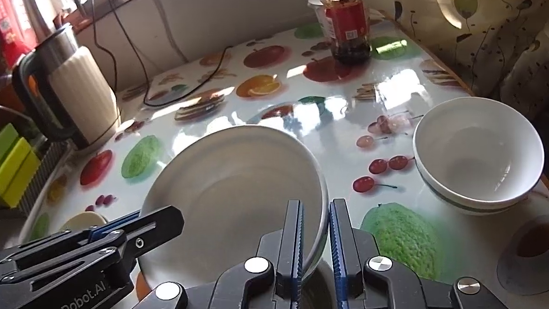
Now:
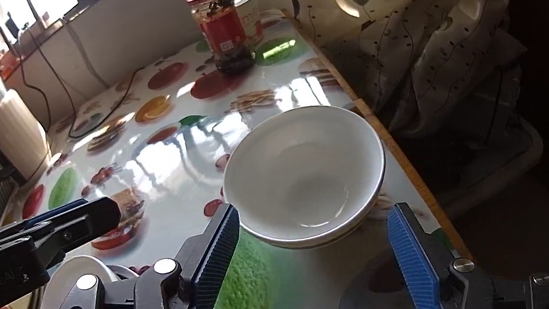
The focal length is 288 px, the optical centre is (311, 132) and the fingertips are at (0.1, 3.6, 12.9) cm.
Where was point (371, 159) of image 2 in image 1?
[532, 146]
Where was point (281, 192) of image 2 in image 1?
[453, 165]
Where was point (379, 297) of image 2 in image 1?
[524, 260]
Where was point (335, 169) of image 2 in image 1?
[497, 153]
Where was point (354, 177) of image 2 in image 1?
[513, 162]
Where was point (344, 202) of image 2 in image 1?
[500, 181]
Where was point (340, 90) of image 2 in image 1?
[462, 90]
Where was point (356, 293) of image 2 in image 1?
[509, 257]
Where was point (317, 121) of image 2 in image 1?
[484, 111]
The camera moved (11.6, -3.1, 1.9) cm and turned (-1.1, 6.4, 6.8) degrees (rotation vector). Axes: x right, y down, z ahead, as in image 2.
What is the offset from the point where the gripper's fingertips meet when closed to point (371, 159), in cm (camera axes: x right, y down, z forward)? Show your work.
Match in image 1: (532, 146)
Lens distortion: too large to triangulate
Depth ≈ 18.5 cm
Right of the camera = (x - centre x) × depth / focal length = (371 - 311) × 18.5 / 288 = 3.9 cm
Down from the camera = (y - centre y) × depth / focal length = (159 - 132) × 18.5 / 288 = 1.7 cm
Offset = (right, down, depth) - fingertips = (3.9, 1.7, 18.5) - (0.1, 3.6, 12.9) = (3.8, -1.9, 5.6) cm
Between the fingers? no
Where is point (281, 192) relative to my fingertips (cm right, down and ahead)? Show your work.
Match in image 1: (453, 165)
Lens distortion: too large to triangulate
Depth ≈ 22.5 cm
Right of the camera = (x - centre x) × depth / focal length = (281 - 311) × 22.5 / 288 = -2.3 cm
Down from the camera = (y - centre y) × depth / focal length = (192 - 132) × 22.5 / 288 = 4.7 cm
Offset = (right, down, depth) - fingertips = (-2.3, 4.7, 22.5) - (0.1, 3.6, 12.9) = (-2.4, 1.1, 9.6) cm
Between the fingers? no
